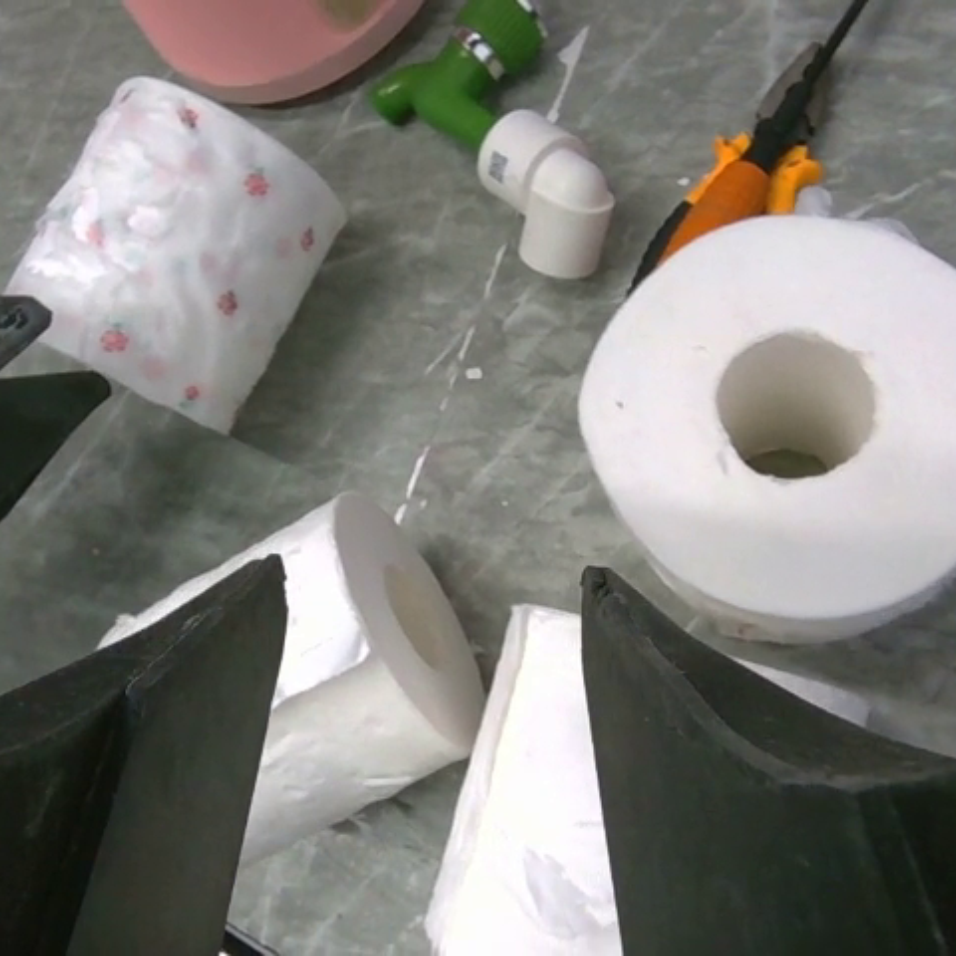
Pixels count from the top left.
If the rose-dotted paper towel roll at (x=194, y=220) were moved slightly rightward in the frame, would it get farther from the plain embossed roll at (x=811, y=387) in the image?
no
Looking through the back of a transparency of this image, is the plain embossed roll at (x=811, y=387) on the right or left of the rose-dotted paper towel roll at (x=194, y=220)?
left
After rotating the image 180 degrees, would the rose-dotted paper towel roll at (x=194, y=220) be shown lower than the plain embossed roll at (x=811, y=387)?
yes
